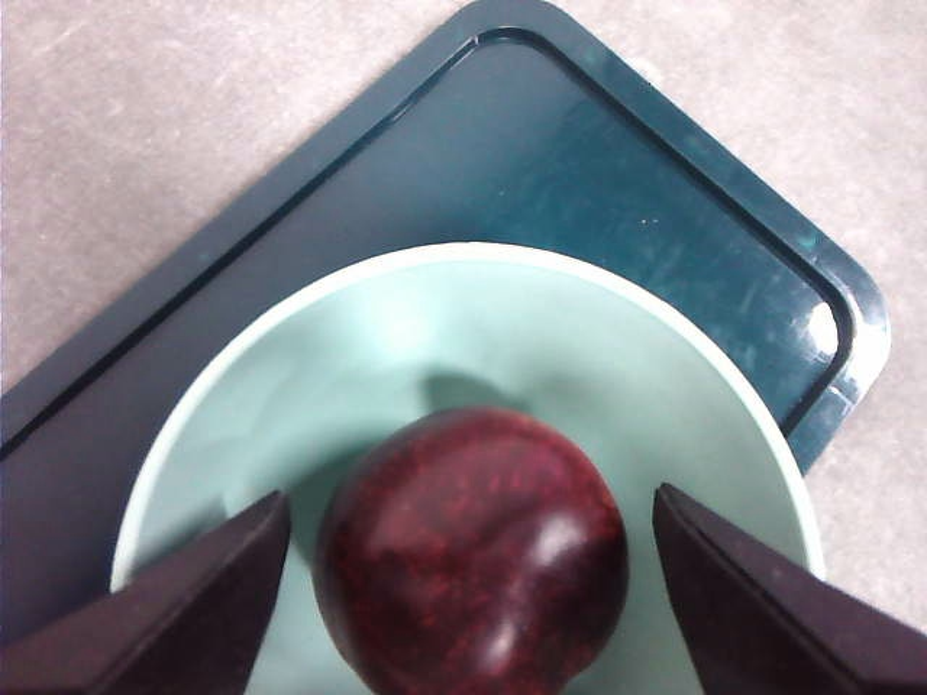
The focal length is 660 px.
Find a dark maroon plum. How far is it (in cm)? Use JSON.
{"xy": [471, 563], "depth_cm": 10.6}
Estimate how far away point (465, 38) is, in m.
0.204
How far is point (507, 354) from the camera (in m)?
0.156
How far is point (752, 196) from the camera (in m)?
0.197
